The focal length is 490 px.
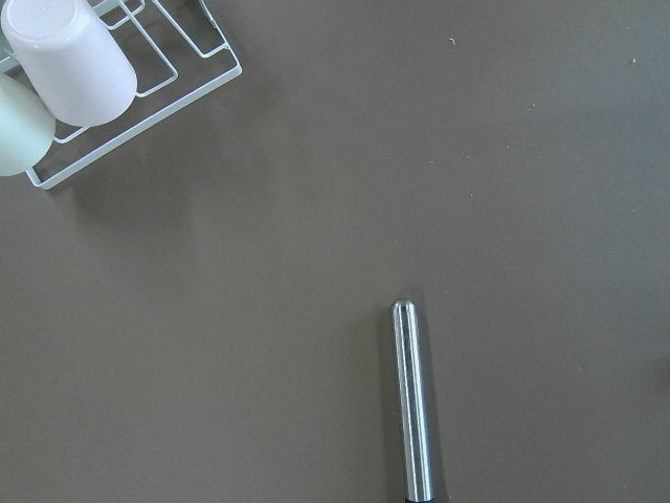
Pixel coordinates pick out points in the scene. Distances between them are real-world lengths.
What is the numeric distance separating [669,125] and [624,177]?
70 mm

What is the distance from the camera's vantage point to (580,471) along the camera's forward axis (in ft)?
1.444

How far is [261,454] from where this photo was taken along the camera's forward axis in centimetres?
44.8

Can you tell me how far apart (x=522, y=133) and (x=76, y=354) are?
477 mm

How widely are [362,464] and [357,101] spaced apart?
0.345 m

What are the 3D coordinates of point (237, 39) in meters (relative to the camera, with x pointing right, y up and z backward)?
(-0.099, 0.216, -0.488)

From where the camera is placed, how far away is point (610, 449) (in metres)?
0.441

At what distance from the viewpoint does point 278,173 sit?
1.554ft

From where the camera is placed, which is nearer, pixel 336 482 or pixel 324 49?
pixel 336 482

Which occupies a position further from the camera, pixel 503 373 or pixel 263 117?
pixel 263 117

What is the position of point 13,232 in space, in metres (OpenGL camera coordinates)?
(-0.315, 0.022, -0.475)

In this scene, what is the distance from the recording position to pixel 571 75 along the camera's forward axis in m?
0.477

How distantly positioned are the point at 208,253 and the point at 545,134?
1.132 feet

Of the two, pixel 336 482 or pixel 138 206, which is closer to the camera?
pixel 336 482

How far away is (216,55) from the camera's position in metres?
0.484

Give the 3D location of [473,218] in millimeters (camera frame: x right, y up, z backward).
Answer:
(132, 34, -465)

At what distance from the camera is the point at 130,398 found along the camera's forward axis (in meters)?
0.456

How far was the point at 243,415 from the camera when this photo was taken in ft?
1.482

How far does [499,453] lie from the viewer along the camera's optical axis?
1.455 ft

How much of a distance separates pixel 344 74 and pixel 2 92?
0.289 meters

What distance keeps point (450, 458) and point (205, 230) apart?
1.025ft
